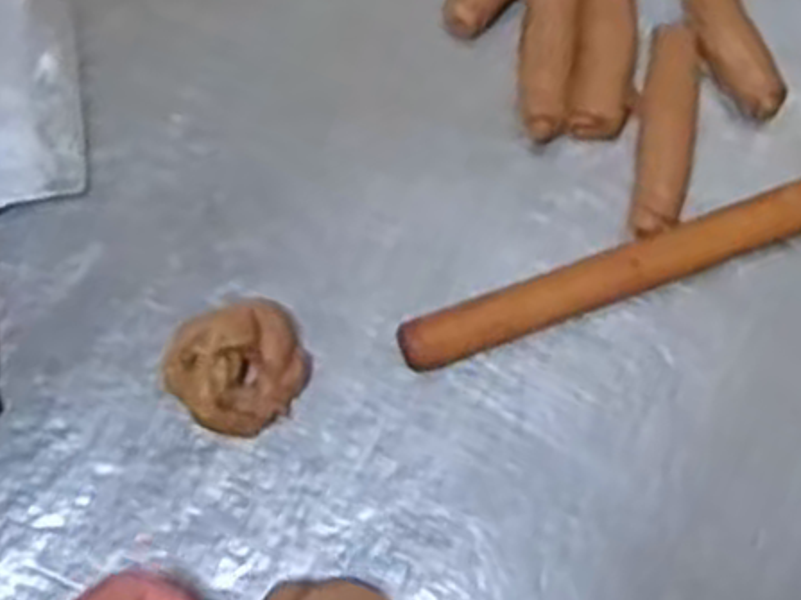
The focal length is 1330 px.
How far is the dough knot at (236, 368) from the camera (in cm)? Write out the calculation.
Edges: (160, 368), (312, 368)
Physical size ≈ 7.5 cm
Size in pixels = 312 - 160 = 152 px
Depth = focal length · physical size / size in pixels = 1330 · 7.5 / 152 = 65.6 cm
